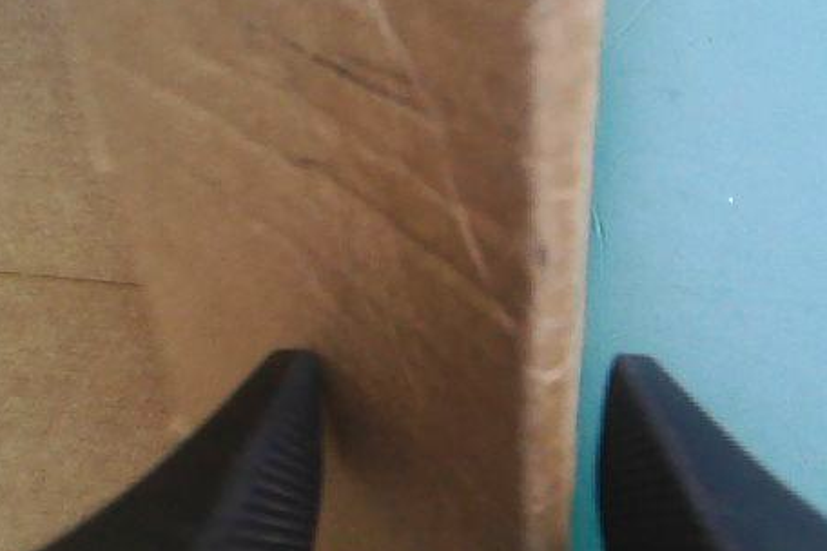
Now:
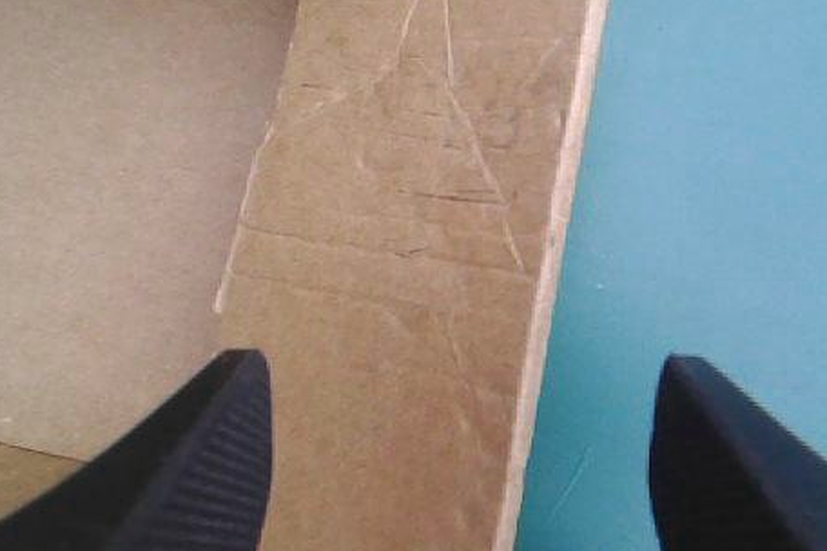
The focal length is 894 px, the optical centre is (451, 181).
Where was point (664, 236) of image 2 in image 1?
[826, 130]
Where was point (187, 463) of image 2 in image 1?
on the gripper
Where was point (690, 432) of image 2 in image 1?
on the gripper
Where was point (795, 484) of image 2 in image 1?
on the gripper
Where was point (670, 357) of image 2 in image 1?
on the gripper
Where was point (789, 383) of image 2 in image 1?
out of view
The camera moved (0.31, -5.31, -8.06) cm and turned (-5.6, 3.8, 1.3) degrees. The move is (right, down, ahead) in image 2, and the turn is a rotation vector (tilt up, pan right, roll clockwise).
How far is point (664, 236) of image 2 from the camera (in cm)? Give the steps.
Match in image 1: (826, 130)
Lens distortion: small
Corrected for the turn = (826, 130) rotated by (5.6, -3.8, -1.3) degrees = (759, 36)
Parallax in y = 36 - 236 = -200 px
Pixels from centre = 36 - 181 = -145 px
Depth = (focal length * move down - pixels from centre * move ahead) / parallax = (894 * (-5.31) - (-145) * (-8.06)) / (-200) = (-4747.14 - 1168.7) / (-200) = -5915.84 / (-200) = 29.6 cm
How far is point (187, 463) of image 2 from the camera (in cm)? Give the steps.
Match in image 1: it moves with the camera, so can't triangulate
Estimated depth ~ 8.9 cm
